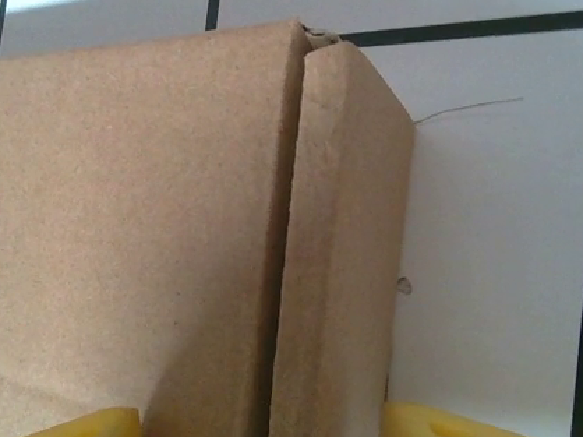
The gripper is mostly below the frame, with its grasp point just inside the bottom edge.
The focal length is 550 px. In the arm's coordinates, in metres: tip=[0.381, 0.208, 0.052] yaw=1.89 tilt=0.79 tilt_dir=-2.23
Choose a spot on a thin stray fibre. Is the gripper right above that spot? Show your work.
Thin stray fibre: pixel (466, 108)
Where the gripper would land: (261, 435)
Gap right in the image ≈ 0.032 m
Gap up in the image ≈ 0.064 m
Image right, in the arm's axes = (cos(yaw), sin(yaw)) = (cos(1.89), sin(1.89)) = (-0.314, 0.949)
Image up, in the arm's axes = (-sin(yaw), cos(yaw)) = (-0.949, -0.314)
Move = gap right * image right + gap up * image up = 0.032 * (-0.314, 0.949) + 0.064 * (-0.949, -0.314) = (-0.071, 0.010) m
Goal = tip + move = (0.381, 0.208) + (-0.071, 0.010) = (0.310, 0.218) m
Length of the move = sqrt((-0.071)^2 + 0.010^2) = 0.072 m
Lined up (within 0.02 m)? 0.072 >= 0.02, so no
